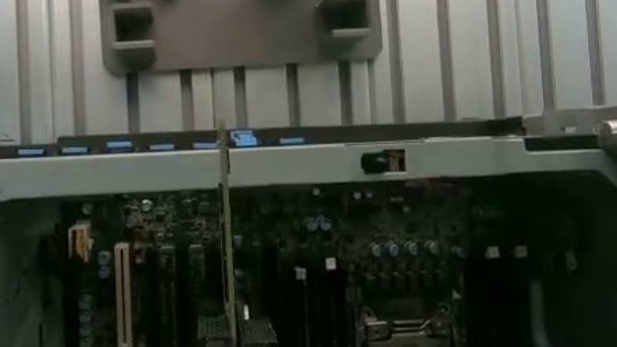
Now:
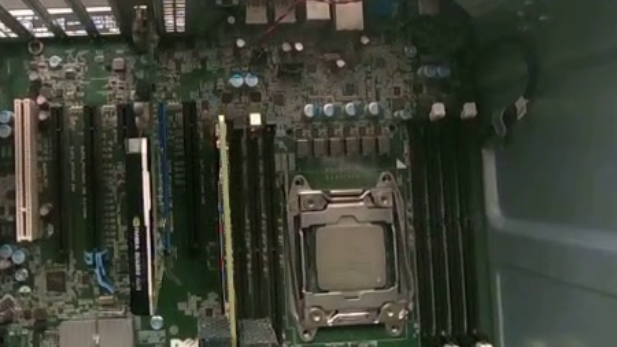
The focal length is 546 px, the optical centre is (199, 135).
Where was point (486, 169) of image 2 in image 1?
[533, 298]
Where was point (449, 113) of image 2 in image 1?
[502, 253]
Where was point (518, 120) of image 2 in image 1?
[569, 271]
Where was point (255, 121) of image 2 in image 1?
[331, 265]
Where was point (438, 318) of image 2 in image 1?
out of view
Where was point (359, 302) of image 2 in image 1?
out of view
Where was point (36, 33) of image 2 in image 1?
hidden
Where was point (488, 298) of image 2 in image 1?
out of view
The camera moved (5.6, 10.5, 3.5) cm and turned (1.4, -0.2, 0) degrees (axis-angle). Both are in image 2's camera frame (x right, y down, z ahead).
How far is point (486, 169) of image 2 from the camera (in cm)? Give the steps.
In image 1: (533, 298)
Lens distortion: small
Without the rotation = (533, 298) rotated by (-1.4, 0.2, 0) degrees = (538, 313)
Parallax in y = 313 - 169 = 144 px
Pixels from centre = 313 - 135 = 178 px
Depth = (focal length · move down - pixels from centre · move ahead) / parallax = (546 · 10.5 - 178 · 3.5) / 144 = (5733 - 623) / 144 = 5110 / 144 = 35.5 cm
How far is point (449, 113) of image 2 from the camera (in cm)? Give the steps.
In image 1: (502, 253)
Lens distortion: small
Without the rotation = (502, 253) rotated by (-1.4, 0.2, 0) degrees = (506, 267)
Parallax in y = 267 - 113 = 154 px
Pixels from centre = 267 - 135 = 132 px
Depth = (focal length · move down - pixels from centre · move ahead) / parallax = (546 · 10.5 - 132 · 3.5) / 154 = (5733 - 462) / 154 = 5271 / 154 = 34.2 cm
